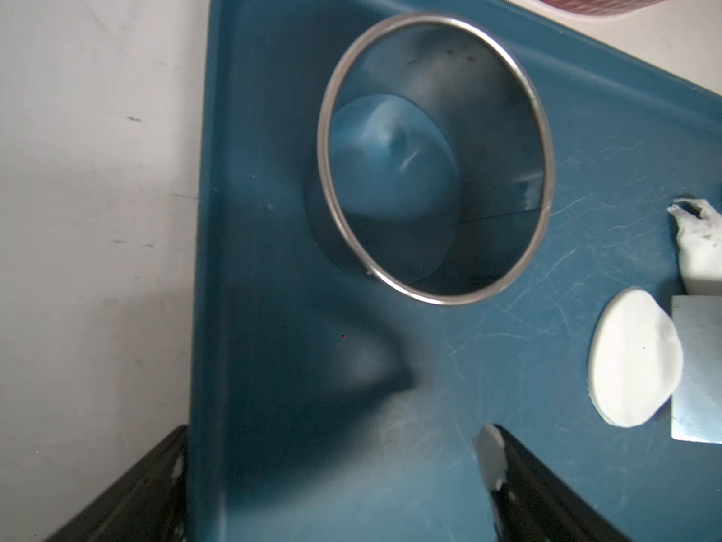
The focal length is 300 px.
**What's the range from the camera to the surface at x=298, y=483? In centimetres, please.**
About 10.5 centimetres

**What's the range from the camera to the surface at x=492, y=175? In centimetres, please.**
About 10.8 centimetres

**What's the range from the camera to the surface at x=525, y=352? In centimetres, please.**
About 14.5 centimetres

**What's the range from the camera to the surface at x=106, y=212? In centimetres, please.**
About 8.4 centimetres

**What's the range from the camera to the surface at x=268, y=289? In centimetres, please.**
About 9.9 centimetres

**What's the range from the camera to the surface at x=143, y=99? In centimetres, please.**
About 8.6 centimetres

